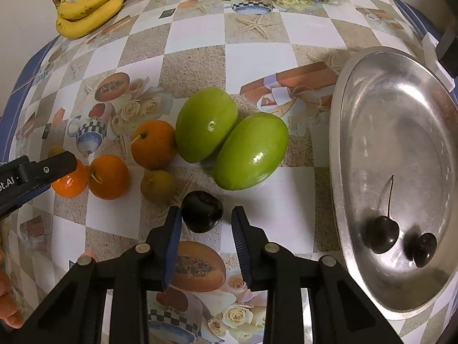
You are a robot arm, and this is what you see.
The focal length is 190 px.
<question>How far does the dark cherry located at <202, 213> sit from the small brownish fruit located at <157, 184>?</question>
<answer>They're about 3.7 cm apart.</answer>
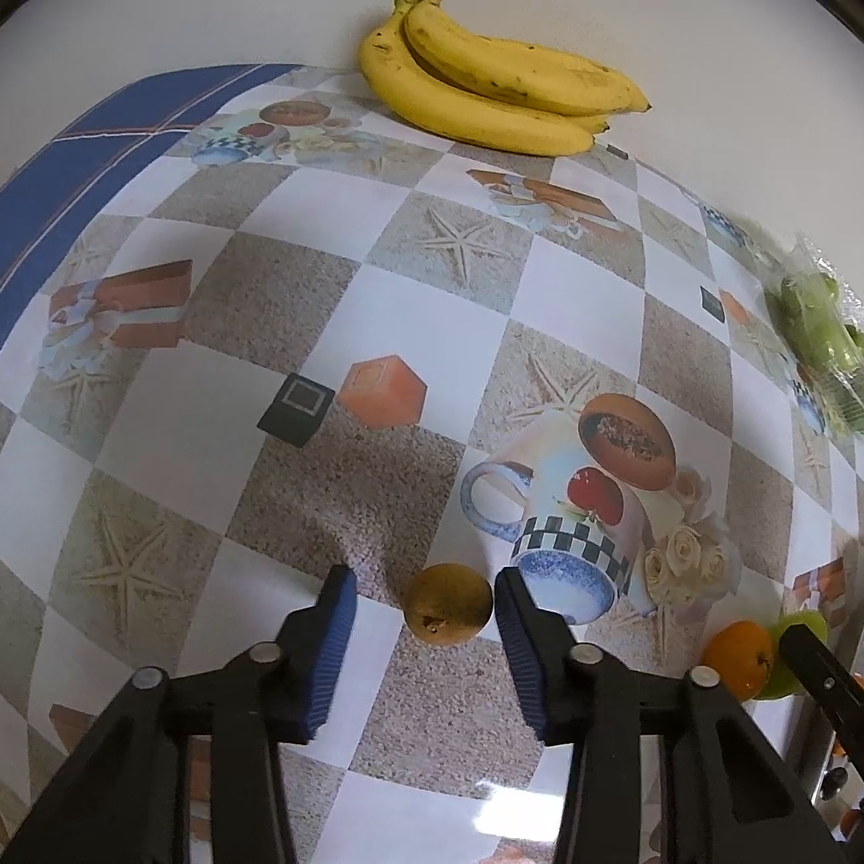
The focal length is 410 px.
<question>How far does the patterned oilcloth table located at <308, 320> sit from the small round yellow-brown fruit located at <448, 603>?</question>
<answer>They're about 11.7 cm apart.</answer>
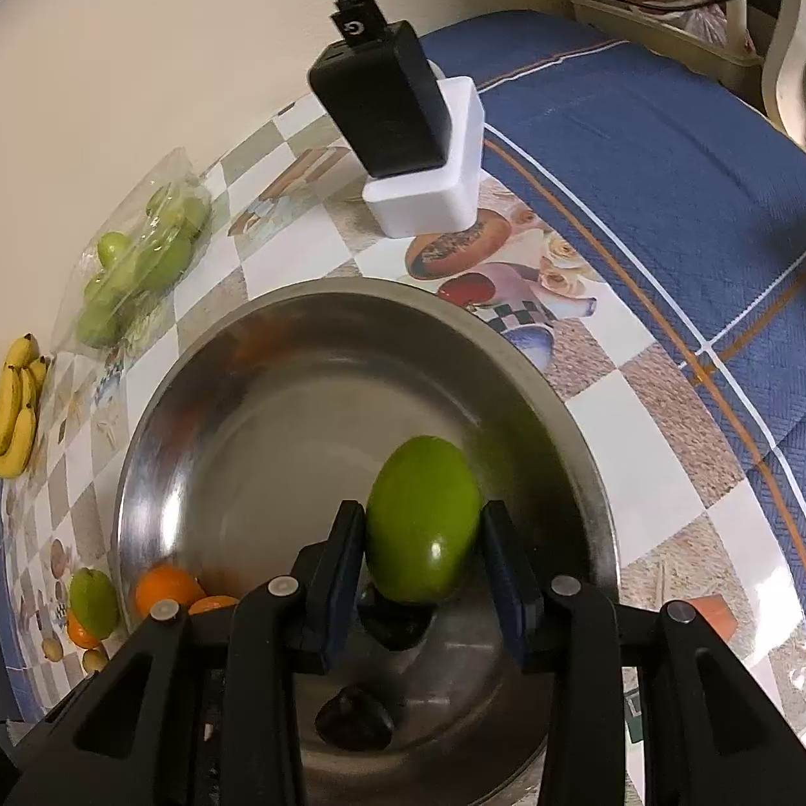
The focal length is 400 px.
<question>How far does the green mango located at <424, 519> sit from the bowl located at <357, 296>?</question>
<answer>They're about 8.7 cm apart.</answer>
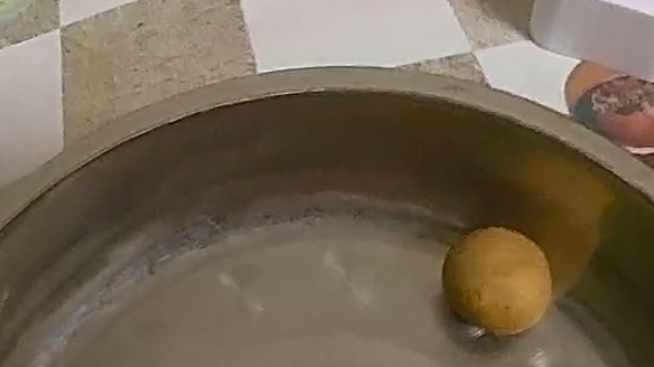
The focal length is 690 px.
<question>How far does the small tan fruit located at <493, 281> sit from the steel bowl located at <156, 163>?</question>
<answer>They're about 8.9 cm apart.</answer>
